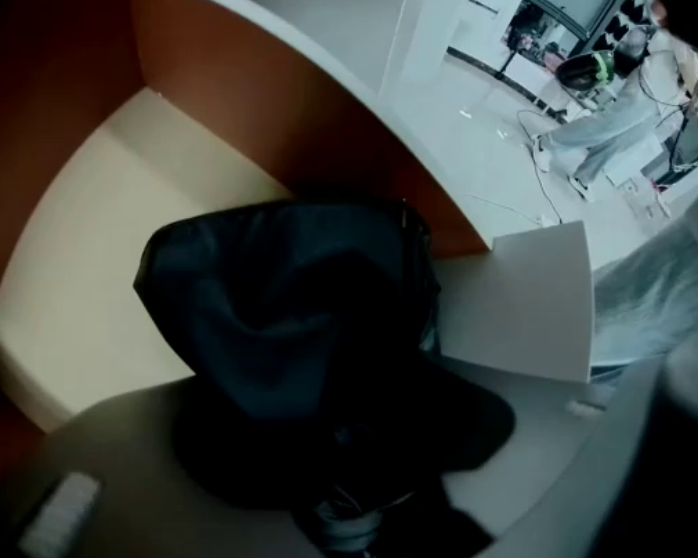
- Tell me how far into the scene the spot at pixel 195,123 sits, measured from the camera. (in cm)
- The depth is 10.6 centimeters.
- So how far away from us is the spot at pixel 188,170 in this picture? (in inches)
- It's 4.2 inches away.
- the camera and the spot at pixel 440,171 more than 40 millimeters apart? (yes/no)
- yes
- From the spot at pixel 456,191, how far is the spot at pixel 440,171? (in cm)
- Close to 1.4 centimeters.
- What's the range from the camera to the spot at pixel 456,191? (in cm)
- Approximately 9.1 centimeters.
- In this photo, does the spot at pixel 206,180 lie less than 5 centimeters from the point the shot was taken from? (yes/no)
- no
